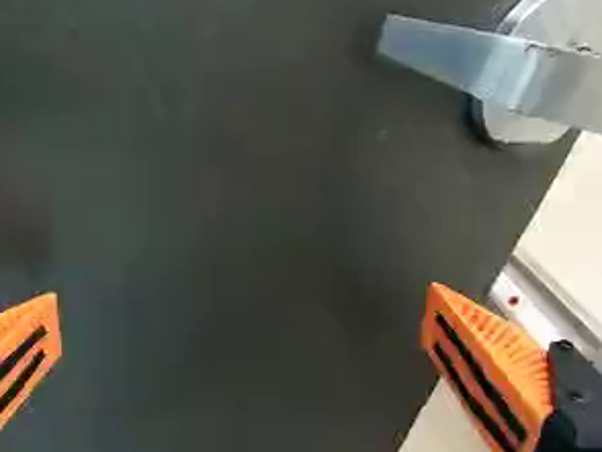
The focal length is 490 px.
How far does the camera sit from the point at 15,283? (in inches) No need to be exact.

Around 7 inches.

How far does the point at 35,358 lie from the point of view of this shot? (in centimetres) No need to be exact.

Around 16 centimetres.

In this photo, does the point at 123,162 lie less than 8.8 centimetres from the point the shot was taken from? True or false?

False.

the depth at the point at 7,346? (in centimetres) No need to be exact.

Around 14 centimetres.

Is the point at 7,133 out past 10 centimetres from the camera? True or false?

True.

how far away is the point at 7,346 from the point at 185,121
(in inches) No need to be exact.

Around 4 inches.

